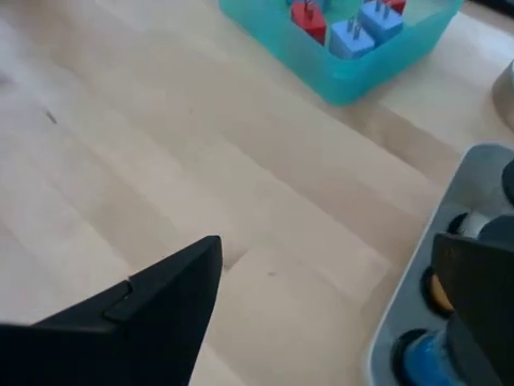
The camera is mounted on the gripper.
Question: In the wrist view, how should the gripper be shifted to sit in line with the green tray at (346, 80)? Answer in cm.
Answer: Right 3.4 centimeters, up 3.8 centimeters

Question: Need depth of the green tray at (346, 80) from the camera. Answer in cm.
Answer: About 33.3 centimeters

